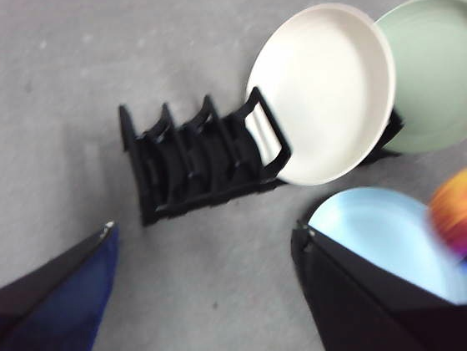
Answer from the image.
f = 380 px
[request] I'm aiming for the blue plate at pixel (375, 233): left or right from here?
A) left B) right
[reply] B) right
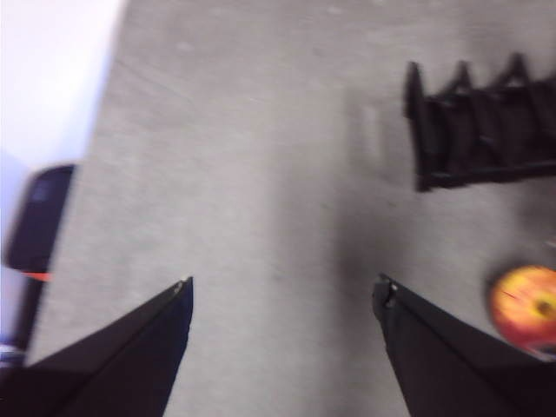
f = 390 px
[request] I'm aiming for the apple at pixel (526, 306): left or right from here?
A) right B) left
[reply] A) right
